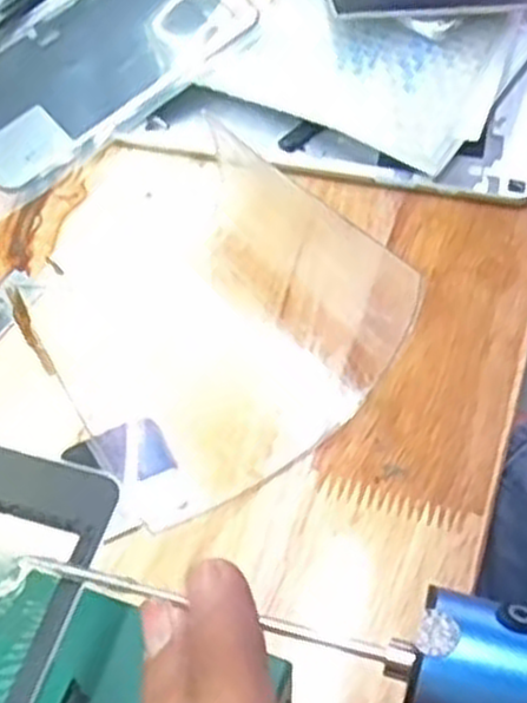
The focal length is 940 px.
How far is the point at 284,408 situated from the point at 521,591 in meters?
0.262

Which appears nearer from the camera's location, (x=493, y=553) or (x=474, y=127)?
(x=474, y=127)

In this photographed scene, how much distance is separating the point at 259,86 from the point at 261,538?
0.737 ft

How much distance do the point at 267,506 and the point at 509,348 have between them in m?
0.127

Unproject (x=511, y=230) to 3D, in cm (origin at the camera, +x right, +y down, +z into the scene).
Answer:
(11.6, -5.7, 43.5)

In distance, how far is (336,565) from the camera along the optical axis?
0.353 meters

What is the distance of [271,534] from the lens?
14.19 inches

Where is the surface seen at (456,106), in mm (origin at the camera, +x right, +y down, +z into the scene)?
(93, -118, 452)

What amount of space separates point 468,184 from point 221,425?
0.579ft

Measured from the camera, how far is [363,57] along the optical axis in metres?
0.467

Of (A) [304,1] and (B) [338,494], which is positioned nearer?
(B) [338,494]

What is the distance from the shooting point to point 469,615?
0.190 m

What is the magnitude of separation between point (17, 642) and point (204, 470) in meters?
0.171

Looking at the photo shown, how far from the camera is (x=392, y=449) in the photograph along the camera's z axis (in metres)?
0.375

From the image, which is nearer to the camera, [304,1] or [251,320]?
[251,320]

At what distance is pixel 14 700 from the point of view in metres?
0.196

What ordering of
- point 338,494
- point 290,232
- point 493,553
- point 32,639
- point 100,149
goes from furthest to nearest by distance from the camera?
point 493,553, point 100,149, point 290,232, point 338,494, point 32,639

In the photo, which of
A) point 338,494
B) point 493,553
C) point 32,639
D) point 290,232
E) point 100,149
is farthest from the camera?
point 493,553

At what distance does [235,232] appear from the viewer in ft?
1.366

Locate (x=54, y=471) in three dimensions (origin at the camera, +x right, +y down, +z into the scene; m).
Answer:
(-0.048, 0.028, 0.224)

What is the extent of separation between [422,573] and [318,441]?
2.62 inches

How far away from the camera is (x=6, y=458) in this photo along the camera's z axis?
22.6 centimetres

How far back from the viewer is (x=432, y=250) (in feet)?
1.410
